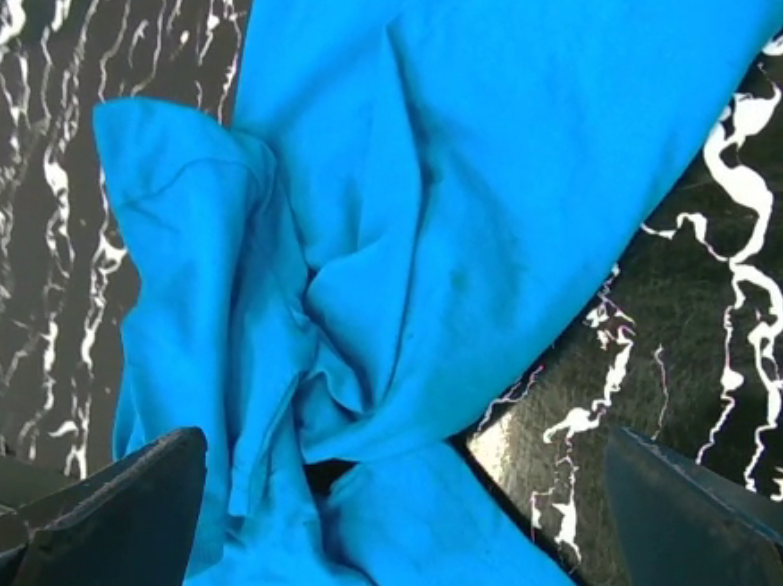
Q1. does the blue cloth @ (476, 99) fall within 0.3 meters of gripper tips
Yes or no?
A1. yes

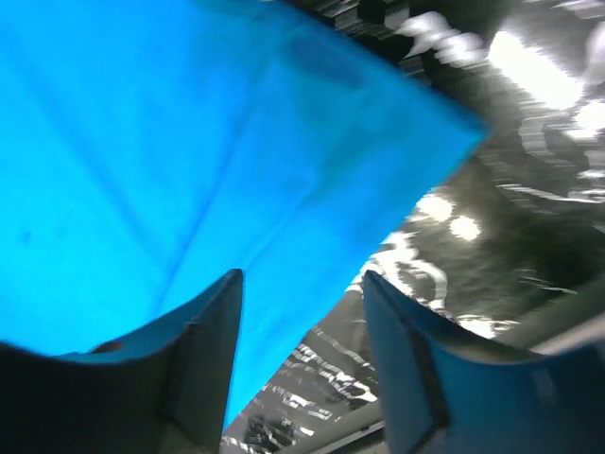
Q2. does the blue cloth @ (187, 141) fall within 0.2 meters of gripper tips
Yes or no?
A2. yes

